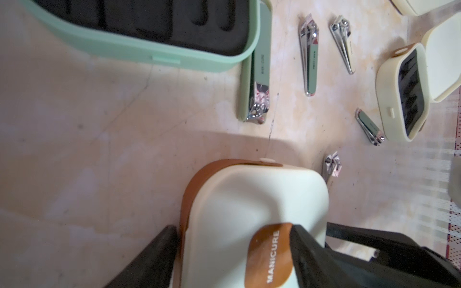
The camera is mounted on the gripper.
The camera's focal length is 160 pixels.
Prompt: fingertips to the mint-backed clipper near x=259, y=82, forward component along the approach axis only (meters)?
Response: Roughly 0.050 meters ahead of the tips.

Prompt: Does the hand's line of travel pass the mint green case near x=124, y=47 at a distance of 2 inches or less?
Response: No.

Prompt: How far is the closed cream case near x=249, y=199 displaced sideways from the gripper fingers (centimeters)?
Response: Should be 1.0 centimeters right.

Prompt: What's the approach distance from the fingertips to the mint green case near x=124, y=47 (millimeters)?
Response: 18 millimeters.

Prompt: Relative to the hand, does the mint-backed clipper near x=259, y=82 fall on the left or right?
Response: The mint-backed clipper near x=259, y=82? right.

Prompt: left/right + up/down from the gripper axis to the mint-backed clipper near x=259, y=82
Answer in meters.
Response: Shift 0.018 meters right and 0.073 meters up.

